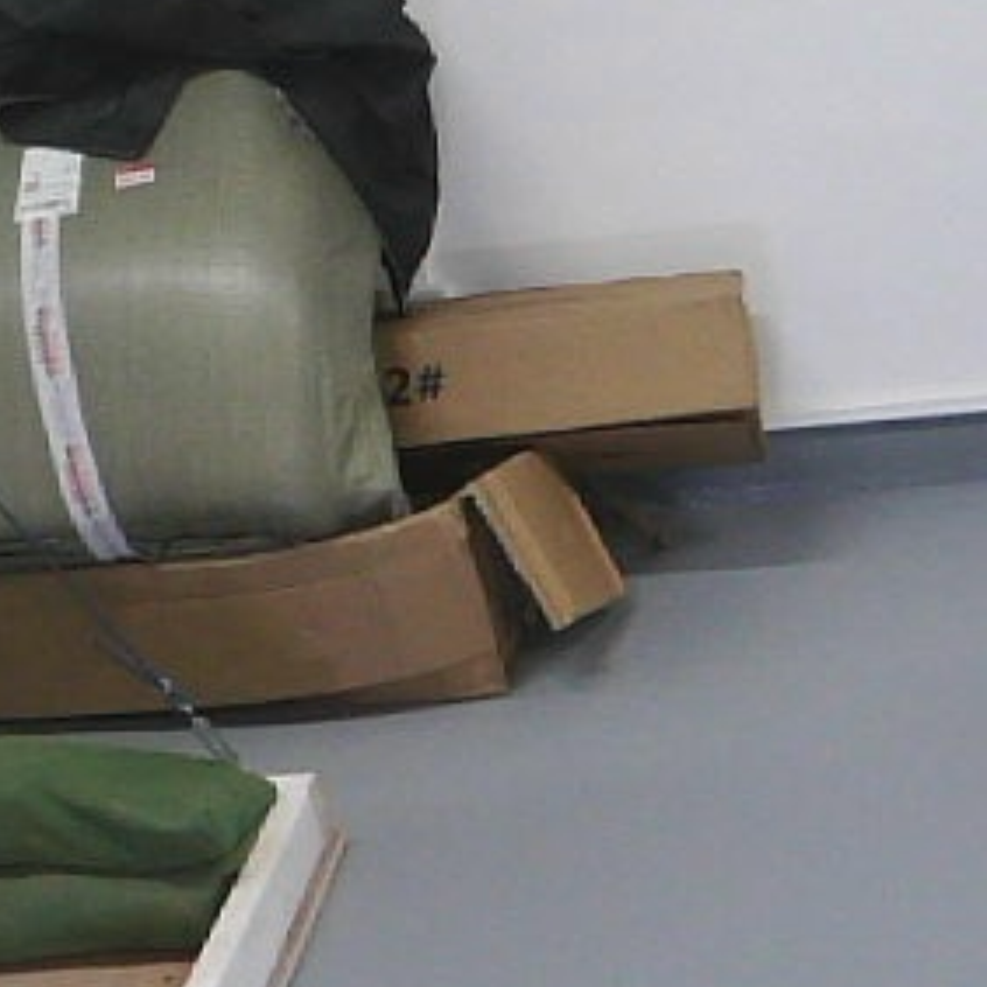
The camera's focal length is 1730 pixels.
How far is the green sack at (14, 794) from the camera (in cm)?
173.0
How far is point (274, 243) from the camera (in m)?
1.979
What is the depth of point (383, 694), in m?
2.128
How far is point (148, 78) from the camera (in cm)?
204.8
